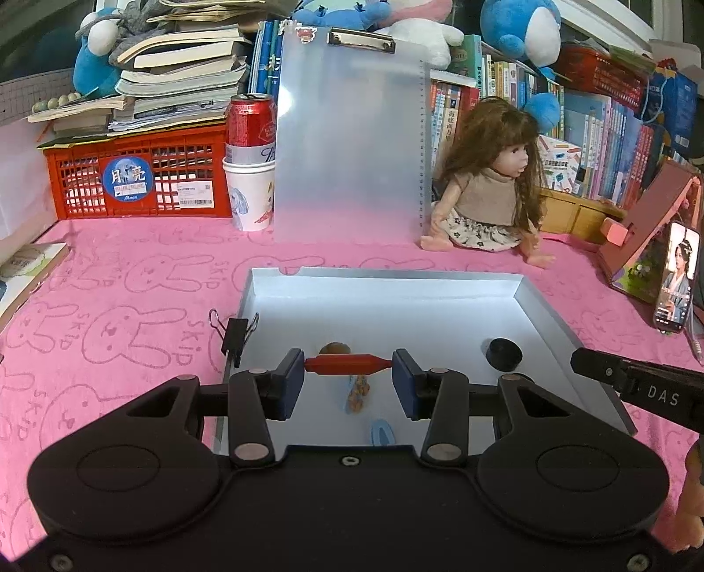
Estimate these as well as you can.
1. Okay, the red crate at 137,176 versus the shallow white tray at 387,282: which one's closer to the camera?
The shallow white tray
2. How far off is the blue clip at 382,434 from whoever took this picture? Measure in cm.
19.9 centimeters
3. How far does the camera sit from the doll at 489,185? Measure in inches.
17.5 inches
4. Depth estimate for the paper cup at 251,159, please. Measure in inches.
15.1 inches
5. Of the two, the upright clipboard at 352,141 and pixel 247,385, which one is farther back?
The upright clipboard at 352,141
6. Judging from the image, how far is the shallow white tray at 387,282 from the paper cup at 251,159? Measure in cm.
22.9 centimeters
